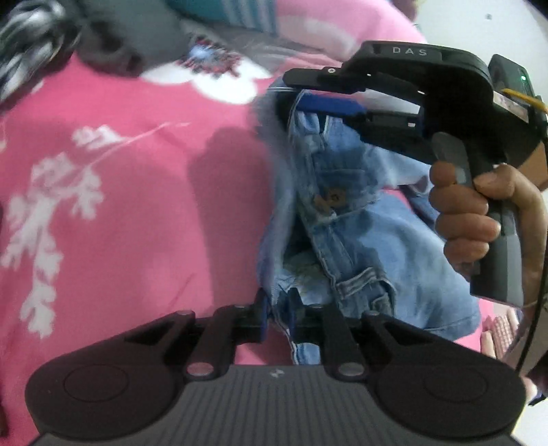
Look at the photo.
What's the range from the camera to the pink flowered bedspread near (137, 206)? Measure in centimeters. A rough figure will do.

17 centimetres

Is the spot at (261, 199) more distant from the camera than 30 centimetres?

No

depth from camera for the spot at (474, 248)
Measure in centimeters. A rough figure will do.

13 centimetres

The spot at (234, 246) — depth? Measure in centimeters. A rough figure will do.

20 centimetres

Compute the depth of the spot at (221, 369) in camera coordinates. Measure in centimeters. A rough figure will do.

6 centimetres

For the spot at (241, 185) and the spot at (98, 277), whose distance to the camera is larger?

The spot at (241, 185)

Guess how far the spot at (204, 359) is from the lens. Measure in centimeters. A rough figure will do.

6 centimetres

